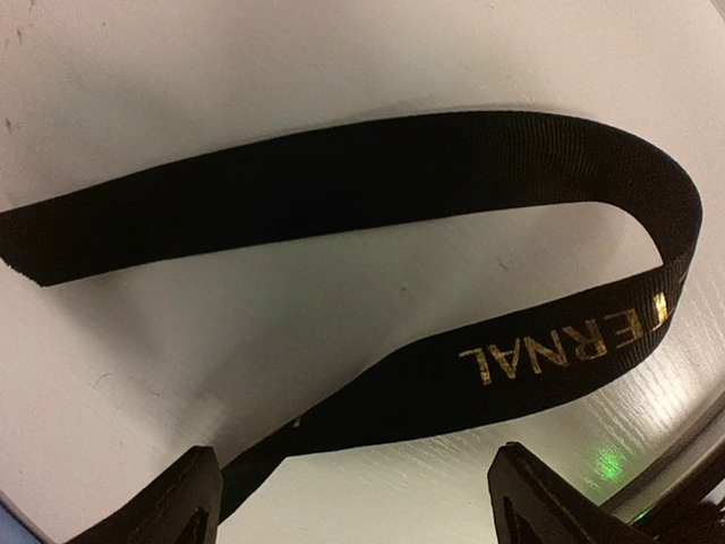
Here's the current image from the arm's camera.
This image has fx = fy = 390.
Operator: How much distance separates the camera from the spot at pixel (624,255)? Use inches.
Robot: 3.6
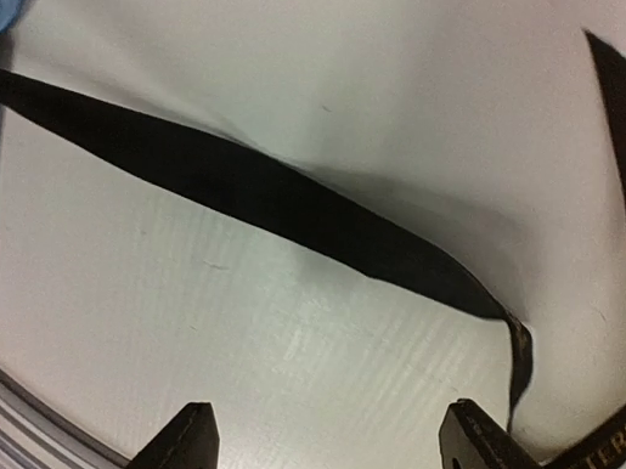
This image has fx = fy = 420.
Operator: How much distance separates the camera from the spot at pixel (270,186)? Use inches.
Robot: 5.9
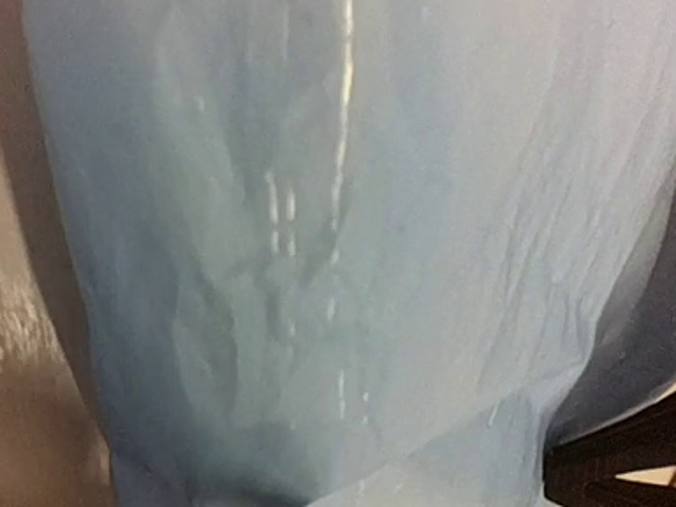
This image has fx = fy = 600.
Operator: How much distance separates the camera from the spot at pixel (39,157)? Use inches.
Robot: 2.7
